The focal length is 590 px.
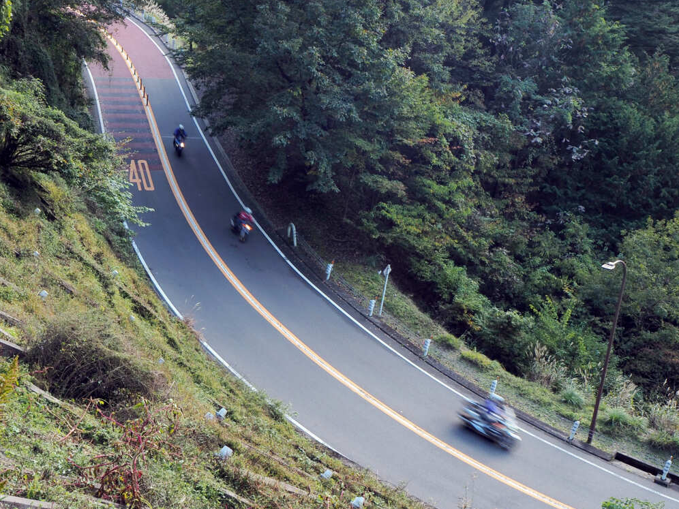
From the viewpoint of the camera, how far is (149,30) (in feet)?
151

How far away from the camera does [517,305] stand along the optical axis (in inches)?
1065

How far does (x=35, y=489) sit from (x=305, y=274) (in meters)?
17.1

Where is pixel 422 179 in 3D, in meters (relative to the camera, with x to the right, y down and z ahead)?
(3.63, -3.30, 25.99)

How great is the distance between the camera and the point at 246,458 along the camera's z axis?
9.90 metres

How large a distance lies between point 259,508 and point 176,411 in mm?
1851

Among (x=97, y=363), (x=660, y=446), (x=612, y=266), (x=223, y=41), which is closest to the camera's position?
(x=97, y=363)

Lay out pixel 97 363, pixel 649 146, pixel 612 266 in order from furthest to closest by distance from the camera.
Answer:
1. pixel 649 146
2. pixel 612 266
3. pixel 97 363

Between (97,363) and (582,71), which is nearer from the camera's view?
(97,363)

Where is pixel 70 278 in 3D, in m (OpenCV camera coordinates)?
(-5.99, 0.53, 13.17)

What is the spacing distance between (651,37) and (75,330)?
3983cm

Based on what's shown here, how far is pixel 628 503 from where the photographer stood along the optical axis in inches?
399

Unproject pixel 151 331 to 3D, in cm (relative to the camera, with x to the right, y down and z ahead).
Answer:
(-438, 179, 1383)

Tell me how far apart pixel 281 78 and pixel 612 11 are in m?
24.8

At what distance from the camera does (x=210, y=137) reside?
31433 mm

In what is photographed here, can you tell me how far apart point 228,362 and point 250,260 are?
638 centimetres

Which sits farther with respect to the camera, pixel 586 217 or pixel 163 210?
pixel 586 217

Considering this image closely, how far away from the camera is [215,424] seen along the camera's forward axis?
10.2 m

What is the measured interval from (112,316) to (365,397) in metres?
7.84

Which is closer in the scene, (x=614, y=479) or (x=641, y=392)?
(x=614, y=479)

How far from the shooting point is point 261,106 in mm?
24992

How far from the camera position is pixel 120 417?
8761mm

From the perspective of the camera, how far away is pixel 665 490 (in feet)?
52.1
